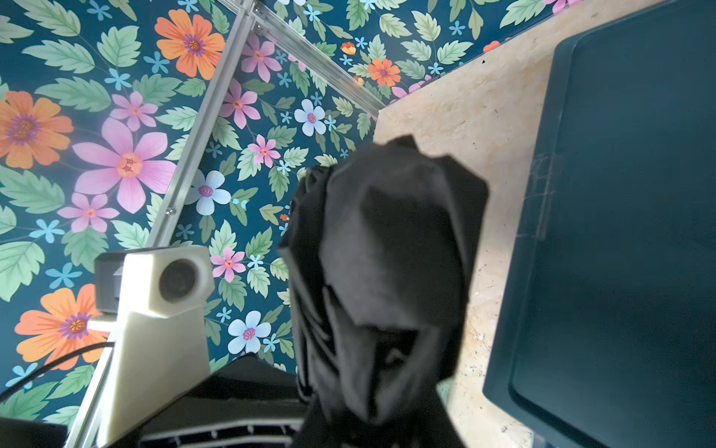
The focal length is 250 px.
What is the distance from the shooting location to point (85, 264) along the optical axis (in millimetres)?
404

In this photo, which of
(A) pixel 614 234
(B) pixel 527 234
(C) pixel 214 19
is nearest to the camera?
(A) pixel 614 234

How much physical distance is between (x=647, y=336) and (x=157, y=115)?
0.648 metres

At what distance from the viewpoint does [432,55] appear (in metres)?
0.566

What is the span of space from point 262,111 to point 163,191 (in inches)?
10.05

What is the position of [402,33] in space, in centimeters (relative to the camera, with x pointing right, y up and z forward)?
(7.5, 37.1, 53.5)

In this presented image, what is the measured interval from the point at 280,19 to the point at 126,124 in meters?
0.367

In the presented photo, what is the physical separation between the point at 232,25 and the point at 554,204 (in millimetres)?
656

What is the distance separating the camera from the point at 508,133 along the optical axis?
0.402m

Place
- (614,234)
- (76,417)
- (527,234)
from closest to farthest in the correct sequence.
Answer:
(614,234), (527,234), (76,417)

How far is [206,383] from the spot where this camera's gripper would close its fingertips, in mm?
80

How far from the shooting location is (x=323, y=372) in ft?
0.213

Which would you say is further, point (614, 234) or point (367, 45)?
point (367, 45)

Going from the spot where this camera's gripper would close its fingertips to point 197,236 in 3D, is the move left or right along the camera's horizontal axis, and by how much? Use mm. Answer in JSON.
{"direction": "left", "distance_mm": 346}

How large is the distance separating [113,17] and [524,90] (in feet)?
2.242

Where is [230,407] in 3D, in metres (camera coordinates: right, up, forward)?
(-0.053, -0.068, 0.097)

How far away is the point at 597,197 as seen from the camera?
4.82 inches

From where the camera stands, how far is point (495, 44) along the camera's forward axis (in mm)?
511

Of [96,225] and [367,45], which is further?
[367,45]

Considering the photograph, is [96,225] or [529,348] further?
[96,225]

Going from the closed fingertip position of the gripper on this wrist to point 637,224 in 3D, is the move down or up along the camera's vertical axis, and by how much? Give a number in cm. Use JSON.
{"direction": "up", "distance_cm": 4.8}

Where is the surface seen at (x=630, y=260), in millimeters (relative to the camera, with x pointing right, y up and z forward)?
(114, -16, 108)

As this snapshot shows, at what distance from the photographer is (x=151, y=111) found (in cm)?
45.1

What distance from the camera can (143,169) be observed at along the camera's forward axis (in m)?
0.447

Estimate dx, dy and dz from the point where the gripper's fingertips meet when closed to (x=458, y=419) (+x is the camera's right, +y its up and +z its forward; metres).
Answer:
(0.125, -0.206, 0.248)

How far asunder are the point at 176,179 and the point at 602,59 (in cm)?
56.6

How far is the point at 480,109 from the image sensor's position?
0.455 metres
